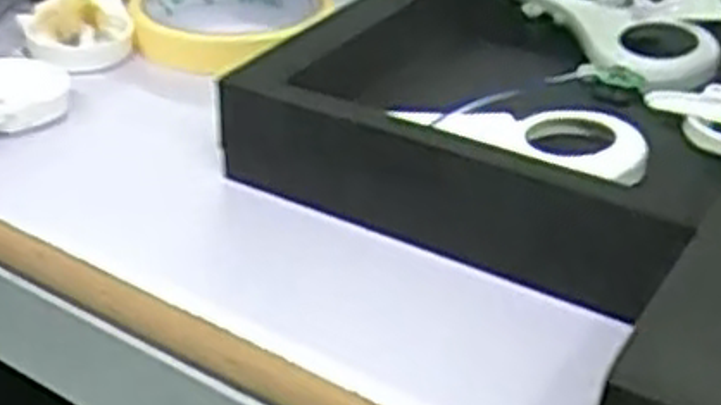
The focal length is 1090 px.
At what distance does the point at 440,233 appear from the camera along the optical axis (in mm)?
330

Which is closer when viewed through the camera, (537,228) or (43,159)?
(537,228)

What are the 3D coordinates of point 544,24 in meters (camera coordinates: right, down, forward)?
(0.073, -0.071, 0.445)

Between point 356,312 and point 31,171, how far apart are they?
131mm

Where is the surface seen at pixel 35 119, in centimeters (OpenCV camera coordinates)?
(-12.1, -3.1, 39.4)

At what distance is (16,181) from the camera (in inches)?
15.39

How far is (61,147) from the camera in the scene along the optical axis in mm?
391

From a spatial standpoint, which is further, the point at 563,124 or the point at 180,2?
the point at 180,2

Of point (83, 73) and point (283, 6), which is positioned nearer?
point (83, 73)

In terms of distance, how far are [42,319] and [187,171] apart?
0.075m

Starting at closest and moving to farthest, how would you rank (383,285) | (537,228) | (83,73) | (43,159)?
1. (537,228)
2. (383,285)
3. (43,159)
4. (83,73)

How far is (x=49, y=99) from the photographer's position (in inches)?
15.87

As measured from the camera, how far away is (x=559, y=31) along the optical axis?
1.453 feet

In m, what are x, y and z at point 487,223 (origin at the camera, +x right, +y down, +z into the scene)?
(0.036, 0.006, 0.318)

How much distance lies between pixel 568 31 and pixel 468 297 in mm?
153

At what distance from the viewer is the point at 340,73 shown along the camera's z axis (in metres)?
0.388

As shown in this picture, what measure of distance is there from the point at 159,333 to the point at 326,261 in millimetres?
72

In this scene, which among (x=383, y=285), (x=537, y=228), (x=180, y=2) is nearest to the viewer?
(x=537, y=228)

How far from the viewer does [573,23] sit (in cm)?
44.3

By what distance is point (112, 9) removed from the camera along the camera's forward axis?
0.470 metres

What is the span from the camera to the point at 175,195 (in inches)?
15.24

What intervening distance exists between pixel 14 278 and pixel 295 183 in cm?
9.7

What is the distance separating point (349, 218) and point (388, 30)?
0.093 m
